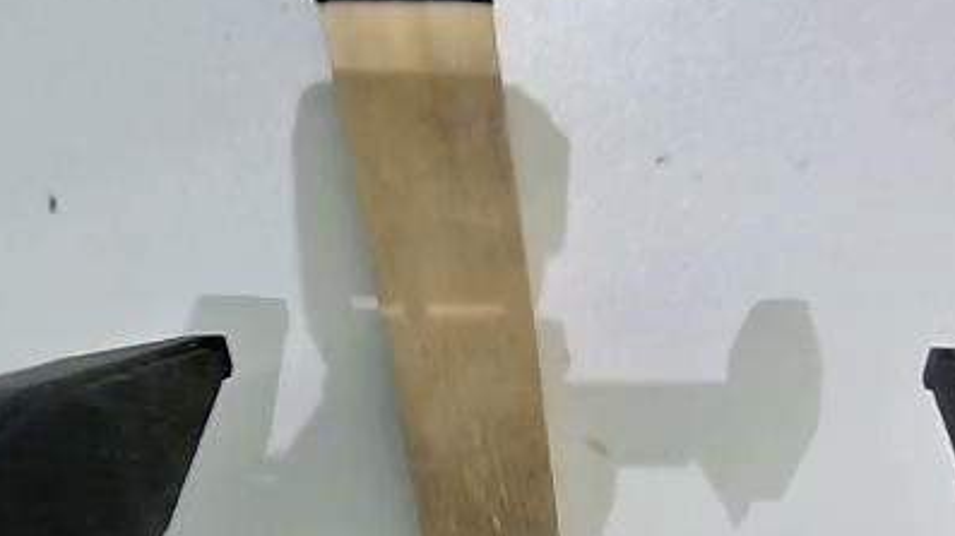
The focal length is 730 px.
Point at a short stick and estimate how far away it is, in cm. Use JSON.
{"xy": [448, 344], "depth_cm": 12.1}
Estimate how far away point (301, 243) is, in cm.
12.2
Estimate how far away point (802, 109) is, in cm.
12.5
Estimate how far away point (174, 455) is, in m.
0.09
